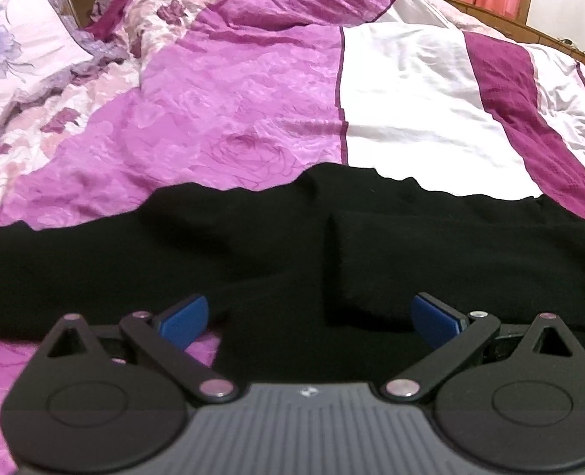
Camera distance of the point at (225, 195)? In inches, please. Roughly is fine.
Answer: 10 in
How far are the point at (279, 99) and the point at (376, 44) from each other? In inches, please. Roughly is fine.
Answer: 14 in
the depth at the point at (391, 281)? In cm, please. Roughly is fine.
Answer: 21 cm
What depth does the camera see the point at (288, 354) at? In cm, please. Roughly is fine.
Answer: 18 cm
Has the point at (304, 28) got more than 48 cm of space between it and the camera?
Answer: Yep
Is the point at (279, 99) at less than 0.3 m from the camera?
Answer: Nope
